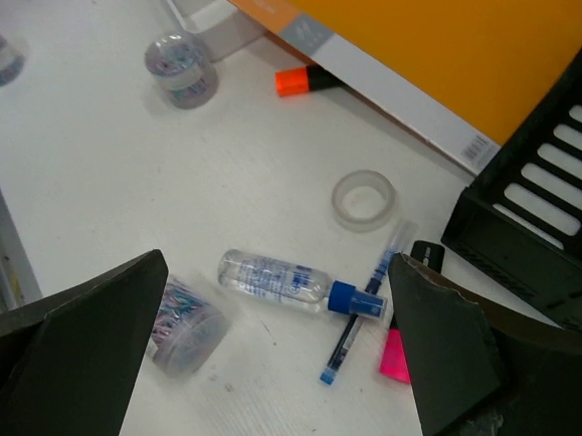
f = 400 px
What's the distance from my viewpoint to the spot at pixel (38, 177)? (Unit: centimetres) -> 43
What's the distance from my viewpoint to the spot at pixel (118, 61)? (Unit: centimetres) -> 47
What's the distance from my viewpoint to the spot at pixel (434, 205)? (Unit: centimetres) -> 33
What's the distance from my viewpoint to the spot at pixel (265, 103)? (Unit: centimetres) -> 40
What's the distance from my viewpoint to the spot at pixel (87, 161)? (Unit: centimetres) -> 42
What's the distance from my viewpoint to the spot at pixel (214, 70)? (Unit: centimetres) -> 42
